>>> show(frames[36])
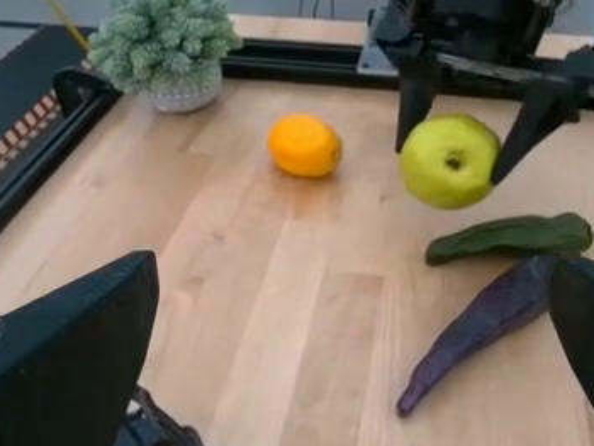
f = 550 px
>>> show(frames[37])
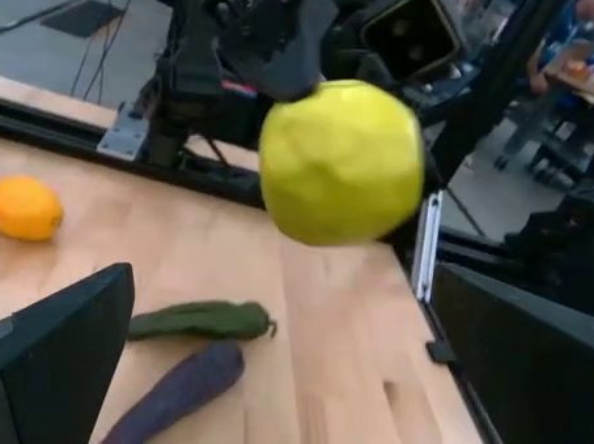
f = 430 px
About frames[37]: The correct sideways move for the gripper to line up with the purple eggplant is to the left.
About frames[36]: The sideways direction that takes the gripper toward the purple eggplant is right.
